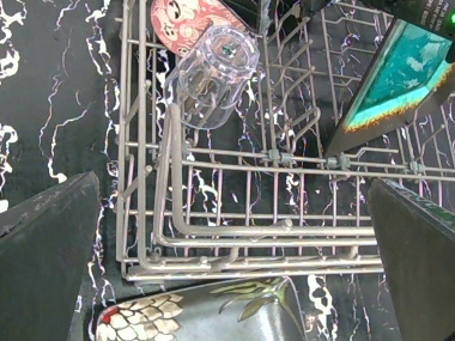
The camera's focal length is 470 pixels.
i need the depth for the pink cup seen at 183,11
[cm] Just the number.
41.4
How should I move, left or right, to get my gripper in line with the pink cup seen at 183,11?
left
How far forward is the dish rack seen at 238,199, measured from the fingertips along where the gripper points, in cm? Just the number.
18.1
